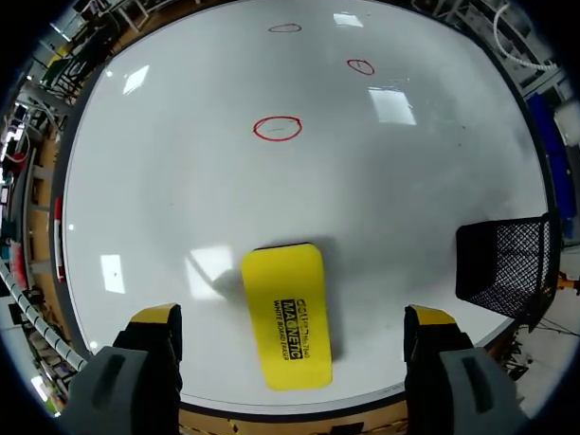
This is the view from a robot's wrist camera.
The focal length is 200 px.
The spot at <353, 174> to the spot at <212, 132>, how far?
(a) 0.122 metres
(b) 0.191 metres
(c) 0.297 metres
a
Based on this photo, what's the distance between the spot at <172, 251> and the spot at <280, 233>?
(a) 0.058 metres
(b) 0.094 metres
b
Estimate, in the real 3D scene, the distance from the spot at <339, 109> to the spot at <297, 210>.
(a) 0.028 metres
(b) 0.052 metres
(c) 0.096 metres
c
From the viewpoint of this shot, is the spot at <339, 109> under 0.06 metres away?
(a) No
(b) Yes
a
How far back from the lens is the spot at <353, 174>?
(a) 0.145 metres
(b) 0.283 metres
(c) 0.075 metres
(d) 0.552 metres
a
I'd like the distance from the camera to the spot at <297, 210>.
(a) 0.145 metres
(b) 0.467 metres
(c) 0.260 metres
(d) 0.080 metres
a
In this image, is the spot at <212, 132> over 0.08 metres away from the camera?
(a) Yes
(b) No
a
